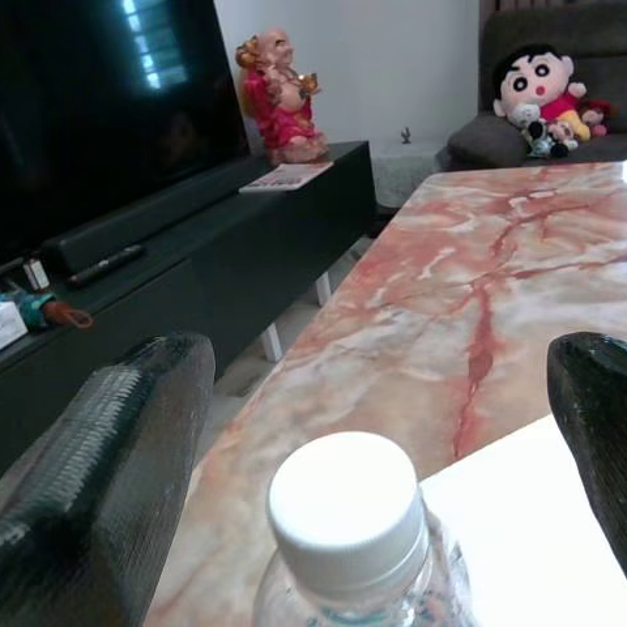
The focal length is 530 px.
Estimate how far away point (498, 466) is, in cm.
24.2
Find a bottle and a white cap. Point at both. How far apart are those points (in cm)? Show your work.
Bottle: pixel (366, 558), depth ~ 8.9 cm
White cap: pixel (345, 502), depth ~ 9.4 cm
Offset across the image ~ 0.8 cm
Depth offset = 9.4 - 8.9 = 0.5 cm
Distance = sqrt(offset across the image**2 + depth offset**2) = sqrt(0.8**2 + 0.5**2) = 0.9 cm
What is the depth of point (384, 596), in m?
0.10
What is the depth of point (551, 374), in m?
0.10
